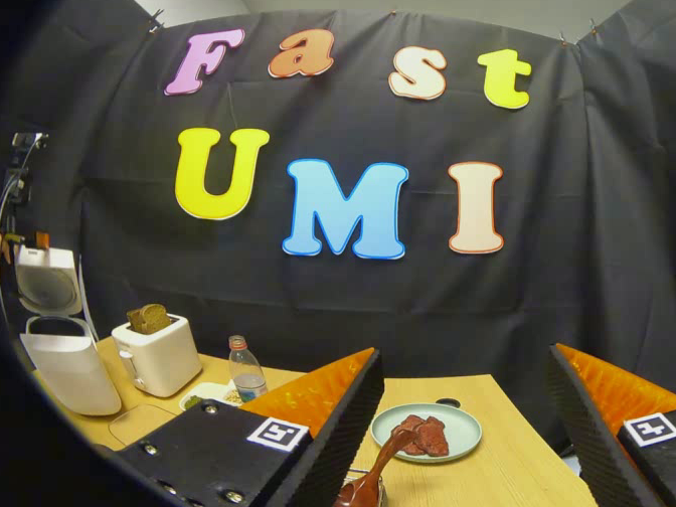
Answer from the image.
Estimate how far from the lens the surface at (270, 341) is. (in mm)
974 mm

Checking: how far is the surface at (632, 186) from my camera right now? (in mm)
607 mm

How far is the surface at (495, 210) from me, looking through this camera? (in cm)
87.1 cm

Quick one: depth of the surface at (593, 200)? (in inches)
29.5 in

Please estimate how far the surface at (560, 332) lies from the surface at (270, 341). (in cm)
88.9 cm

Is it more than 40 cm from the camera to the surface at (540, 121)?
yes

